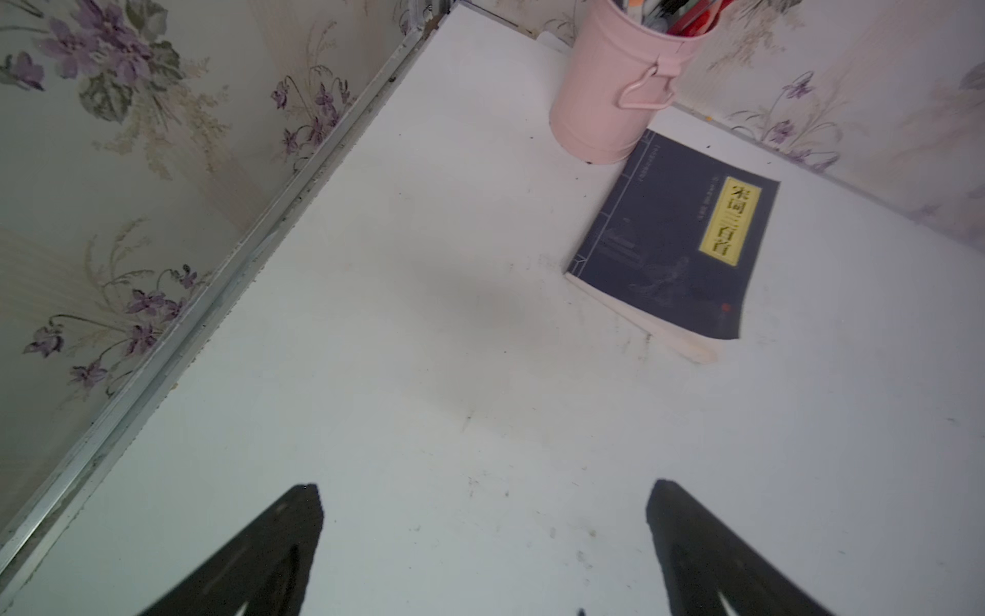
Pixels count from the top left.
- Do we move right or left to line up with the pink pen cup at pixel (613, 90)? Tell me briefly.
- I'm going with right.
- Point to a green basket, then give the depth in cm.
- I don't see any green basket in this image.
